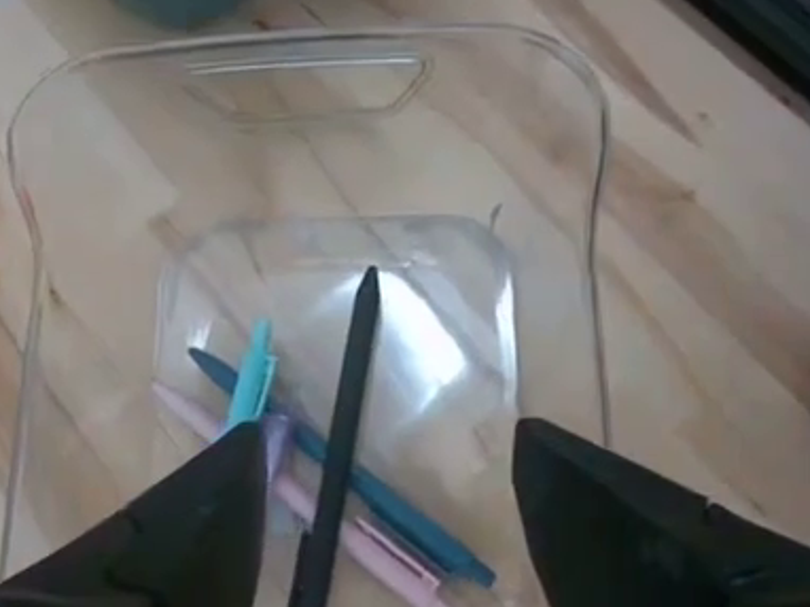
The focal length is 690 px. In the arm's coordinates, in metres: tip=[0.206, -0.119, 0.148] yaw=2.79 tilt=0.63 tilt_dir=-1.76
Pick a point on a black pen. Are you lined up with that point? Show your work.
Black pen: pixel (333, 451)
Spot straight below the gripper: (400, 483)
Error right in the picture: about -0.025 m
Error up in the picture: about 0.012 m
Picture right, in the arm's axes = (cos(yaw), sin(yaw)) = (cos(2.79), sin(2.79)) = (-0.939, 0.344)
Picture up, in the arm's axes = (-sin(yaw), cos(yaw)) = (-0.344, -0.939)
Move = error right * picture right + error up * picture up = -0.025 * (-0.939, 0.344) + 0.012 * (-0.344, -0.939) = (0.019, -0.020) m
Goal = tip + move = (0.206, -0.119) + (0.019, -0.020) = (0.225, -0.139) m
Length of the move = sqrt(0.019^2 + (-0.020)^2) = 0.028 m
Lined up (within 0.02 m)? 0.028 >= 0.02, so no
